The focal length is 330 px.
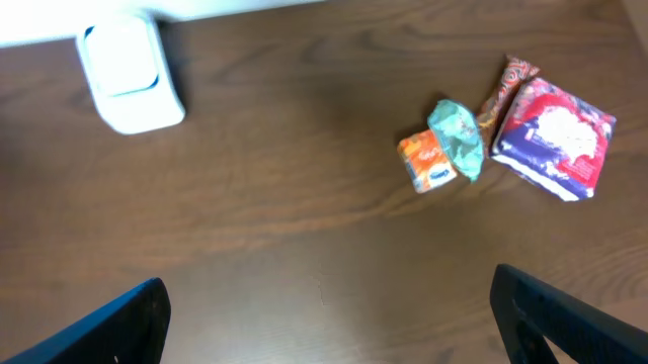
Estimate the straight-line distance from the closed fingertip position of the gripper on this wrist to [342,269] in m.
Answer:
0.348

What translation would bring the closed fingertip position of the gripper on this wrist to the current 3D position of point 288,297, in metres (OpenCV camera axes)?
(-0.042, 0.115, 0.325)

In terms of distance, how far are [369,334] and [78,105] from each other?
50.2cm

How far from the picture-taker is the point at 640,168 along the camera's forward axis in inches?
19.28

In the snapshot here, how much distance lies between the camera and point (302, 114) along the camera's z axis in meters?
0.474

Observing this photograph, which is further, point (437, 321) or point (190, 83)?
point (190, 83)

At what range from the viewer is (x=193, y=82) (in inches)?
18.64

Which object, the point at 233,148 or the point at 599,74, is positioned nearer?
the point at 233,148

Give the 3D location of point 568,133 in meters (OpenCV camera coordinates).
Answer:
(0.323, -0.061, 0.424)

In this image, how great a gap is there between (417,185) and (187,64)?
0.373 metres

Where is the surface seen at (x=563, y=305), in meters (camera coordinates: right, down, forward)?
(0.052, 0.027, 0.070)

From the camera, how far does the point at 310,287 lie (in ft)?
1.393

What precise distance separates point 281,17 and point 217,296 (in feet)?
1.364

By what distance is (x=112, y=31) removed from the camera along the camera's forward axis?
0.379 metres

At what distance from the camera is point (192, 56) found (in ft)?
1.582

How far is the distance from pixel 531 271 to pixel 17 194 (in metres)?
0.692

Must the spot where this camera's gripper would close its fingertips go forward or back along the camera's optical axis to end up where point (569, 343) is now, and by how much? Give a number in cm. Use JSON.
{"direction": "back", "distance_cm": 2.8}

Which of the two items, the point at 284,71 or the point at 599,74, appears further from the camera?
the point at 599,74

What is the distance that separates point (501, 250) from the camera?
450 millimetres

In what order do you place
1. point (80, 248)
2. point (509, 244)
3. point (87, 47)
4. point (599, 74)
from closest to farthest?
1. point (87, 47)
2. point (80, 248)
3. point (509, 244)
4. point (599, 74)

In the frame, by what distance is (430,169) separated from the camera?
441 millimetres

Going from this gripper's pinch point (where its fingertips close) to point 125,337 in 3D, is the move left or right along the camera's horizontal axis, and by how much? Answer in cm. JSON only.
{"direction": "left", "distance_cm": 4.5}

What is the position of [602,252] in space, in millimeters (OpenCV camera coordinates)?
(397, 101, 458)

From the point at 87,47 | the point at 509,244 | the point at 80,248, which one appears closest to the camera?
the point at 87,47

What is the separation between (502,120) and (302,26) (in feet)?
1.077

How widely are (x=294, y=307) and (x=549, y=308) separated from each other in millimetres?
381

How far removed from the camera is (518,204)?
466 millimetres
